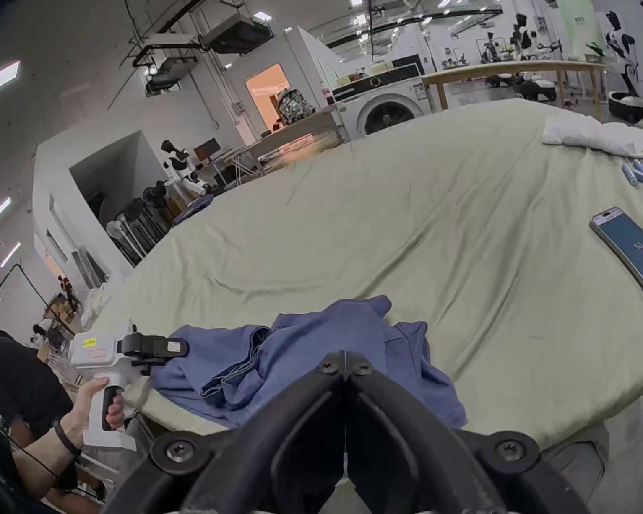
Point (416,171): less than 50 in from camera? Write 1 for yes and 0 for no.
1
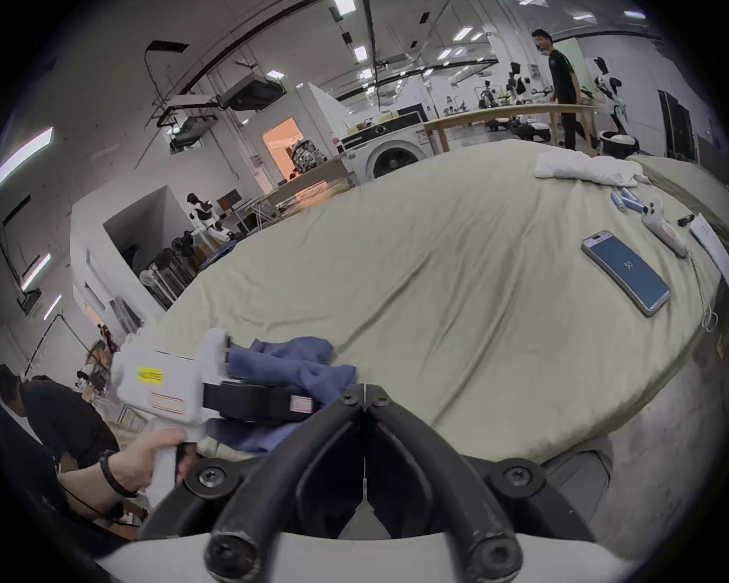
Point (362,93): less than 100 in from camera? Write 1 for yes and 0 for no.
0
